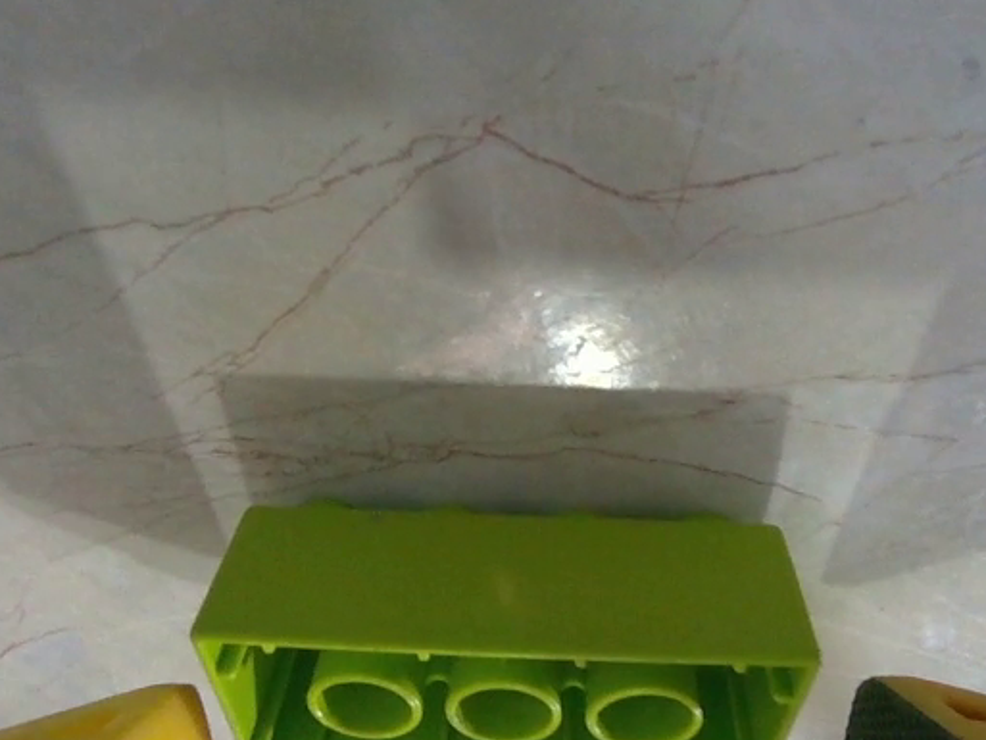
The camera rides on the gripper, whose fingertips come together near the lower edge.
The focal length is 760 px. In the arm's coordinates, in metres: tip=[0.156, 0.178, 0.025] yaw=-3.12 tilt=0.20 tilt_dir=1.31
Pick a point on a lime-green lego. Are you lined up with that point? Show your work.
Lime-green lego: pixel (452, 650)
Going straight down, the gripper lands at: (529, 721)
Error right in the picture ≈ -0.008 m
Error up in the picture ≈ 0.021 m
Picture right, in the arm's axes = (cos(yaw), sin(yaw)) = (cos(-3.12), sin(-3.12)) = (-1.000, -0.022)
Picture up, in the arm's axes = (-sin(yaw), cos(yaw)) = (0.022, -1.000)
Move = error right · picture right + error up · picture up = -0.008 · (-1.000, -0.022) + 0.021 · (0.022, -1.000) = (0.008, -0.021) m
Target = tip + move = (0.156, 0.178) + (0.008, -0.021) = (0.164, 0.157) m
Distance to move = √(0.008² + (-0.021)²) = 0.022 m
Lined up (within 0.02 m)? 0.022 ≥ 0.02, so no
